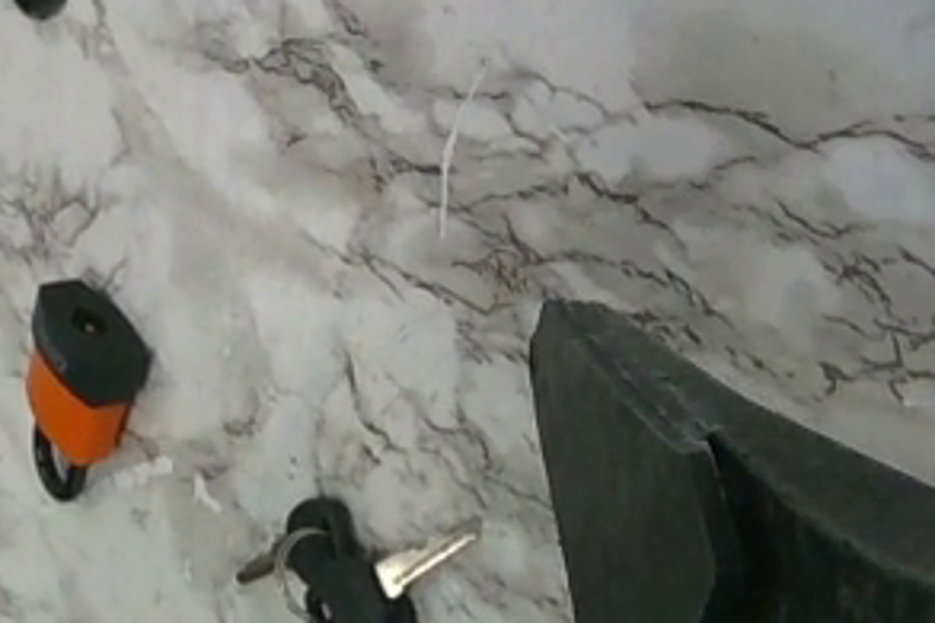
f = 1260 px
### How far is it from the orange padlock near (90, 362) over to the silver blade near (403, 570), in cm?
They're about 12.5 centimetres apart.

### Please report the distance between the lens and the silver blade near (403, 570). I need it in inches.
11.7 inches from the camera.

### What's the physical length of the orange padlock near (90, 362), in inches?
Maybe 2.7 inches.

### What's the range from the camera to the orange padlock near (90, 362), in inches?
Somewhere near 14.9 inches.

